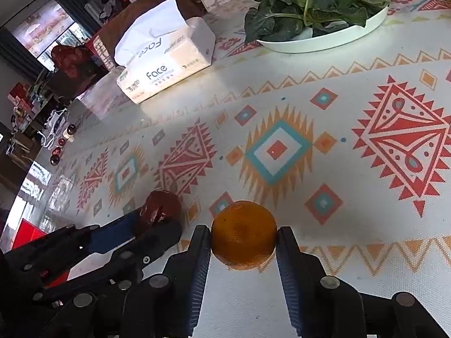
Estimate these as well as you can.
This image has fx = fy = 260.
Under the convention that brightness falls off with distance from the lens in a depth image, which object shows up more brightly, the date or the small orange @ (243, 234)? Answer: The small orange.
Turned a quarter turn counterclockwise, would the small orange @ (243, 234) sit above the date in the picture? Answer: Yes.
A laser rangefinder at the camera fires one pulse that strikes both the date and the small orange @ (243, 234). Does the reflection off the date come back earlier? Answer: No.
